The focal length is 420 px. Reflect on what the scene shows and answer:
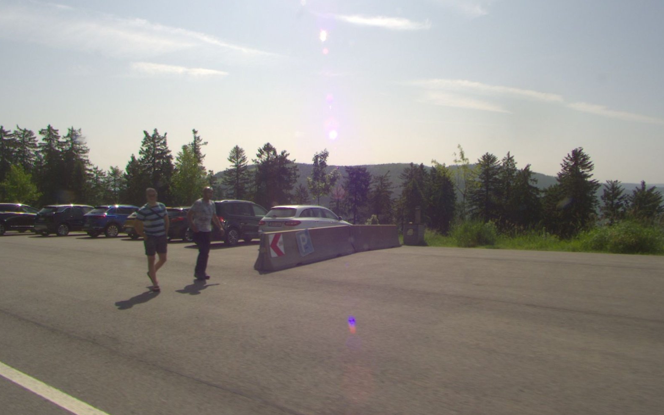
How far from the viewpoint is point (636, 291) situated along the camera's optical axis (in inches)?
275

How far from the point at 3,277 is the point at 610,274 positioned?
1242cm

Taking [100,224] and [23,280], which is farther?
[100,224]

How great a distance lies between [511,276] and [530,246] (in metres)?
7.65

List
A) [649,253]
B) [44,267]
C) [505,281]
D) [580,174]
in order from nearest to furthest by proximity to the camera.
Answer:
[505,281] → [44,267] → [649,253] → [580,174]

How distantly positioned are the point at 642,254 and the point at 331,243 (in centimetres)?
1001

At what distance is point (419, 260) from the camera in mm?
10886

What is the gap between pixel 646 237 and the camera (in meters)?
13.5

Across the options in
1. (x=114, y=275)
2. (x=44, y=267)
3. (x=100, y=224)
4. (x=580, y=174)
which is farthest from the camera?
(x=580, y=174)

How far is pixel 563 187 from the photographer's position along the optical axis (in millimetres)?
78455

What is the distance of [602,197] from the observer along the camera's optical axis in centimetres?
7509

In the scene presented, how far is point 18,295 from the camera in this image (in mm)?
6932

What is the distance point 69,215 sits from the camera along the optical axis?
71.2 ft

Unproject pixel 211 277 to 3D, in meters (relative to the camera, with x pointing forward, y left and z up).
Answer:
(8.38, 2.41, -1.35)

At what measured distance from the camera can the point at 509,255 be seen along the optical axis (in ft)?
40.5

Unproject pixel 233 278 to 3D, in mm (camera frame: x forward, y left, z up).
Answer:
(8413, 1977, -1362)

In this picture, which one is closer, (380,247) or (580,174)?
(380,247)

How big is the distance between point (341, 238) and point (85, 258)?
7069mm

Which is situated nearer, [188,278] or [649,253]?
[188,278]

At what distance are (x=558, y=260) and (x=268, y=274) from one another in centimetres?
766

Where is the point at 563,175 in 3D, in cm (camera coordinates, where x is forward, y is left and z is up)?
(7850, -4426, 590)

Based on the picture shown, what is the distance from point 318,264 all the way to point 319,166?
1112cm

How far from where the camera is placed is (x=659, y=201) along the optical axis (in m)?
74.3
